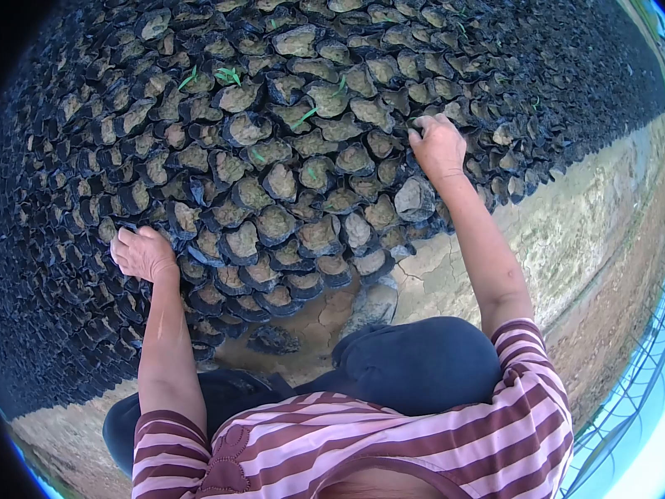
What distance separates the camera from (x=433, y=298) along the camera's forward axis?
0.616 metres

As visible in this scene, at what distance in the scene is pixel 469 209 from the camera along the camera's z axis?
33.4 centimetres

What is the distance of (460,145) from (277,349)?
573 mm

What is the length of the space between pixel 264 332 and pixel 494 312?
0.455m

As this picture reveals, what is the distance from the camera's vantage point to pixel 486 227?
1.060ft

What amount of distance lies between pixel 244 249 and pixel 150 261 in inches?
7.21

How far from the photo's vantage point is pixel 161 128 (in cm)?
32.6

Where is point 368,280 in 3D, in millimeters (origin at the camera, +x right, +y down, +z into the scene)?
(70, 60, 489)

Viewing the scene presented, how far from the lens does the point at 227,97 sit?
347 mm

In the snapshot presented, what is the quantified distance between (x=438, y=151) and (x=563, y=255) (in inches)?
34.19

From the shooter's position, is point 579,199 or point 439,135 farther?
point 579,199

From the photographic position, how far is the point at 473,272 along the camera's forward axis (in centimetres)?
34.2

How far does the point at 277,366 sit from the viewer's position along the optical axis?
59.4 centimetres

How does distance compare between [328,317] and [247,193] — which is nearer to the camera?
[247,193]

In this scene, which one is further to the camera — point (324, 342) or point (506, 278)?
point (324, 342)

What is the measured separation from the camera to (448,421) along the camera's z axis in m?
0.138

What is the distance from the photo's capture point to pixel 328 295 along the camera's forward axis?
0.551 metres

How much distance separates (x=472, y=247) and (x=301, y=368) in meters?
0.503

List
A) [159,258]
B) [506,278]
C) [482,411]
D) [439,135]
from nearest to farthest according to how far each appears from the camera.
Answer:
[482,411]
[506,278]
[439,135]
[159,258]

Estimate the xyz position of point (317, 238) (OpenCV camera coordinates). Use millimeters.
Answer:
(-28, -21, 464)

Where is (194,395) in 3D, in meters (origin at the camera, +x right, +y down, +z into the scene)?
(-0.179, 0.180, 0.249)

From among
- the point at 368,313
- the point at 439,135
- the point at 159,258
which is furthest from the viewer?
the point at 368,313

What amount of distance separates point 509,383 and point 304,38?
0.543 metres
